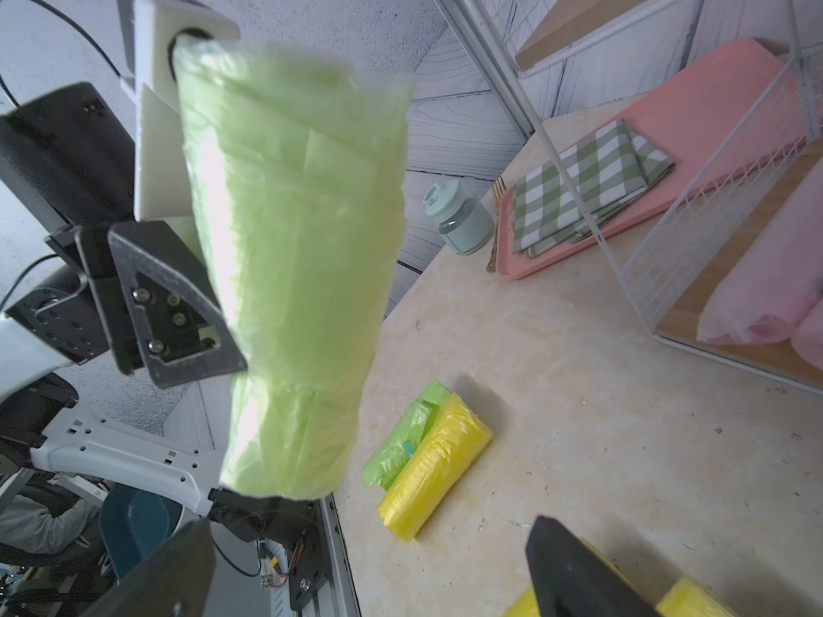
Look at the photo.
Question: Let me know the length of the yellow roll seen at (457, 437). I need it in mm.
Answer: 136 millimeters

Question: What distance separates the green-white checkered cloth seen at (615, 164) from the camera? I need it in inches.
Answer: 16.3 inches

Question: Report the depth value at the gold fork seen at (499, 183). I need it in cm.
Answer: 60.1 centimeters

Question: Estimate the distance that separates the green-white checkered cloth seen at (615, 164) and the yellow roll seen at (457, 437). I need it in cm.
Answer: 35.7 centimeters

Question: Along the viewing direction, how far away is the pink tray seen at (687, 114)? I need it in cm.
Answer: 39.4 centimeters

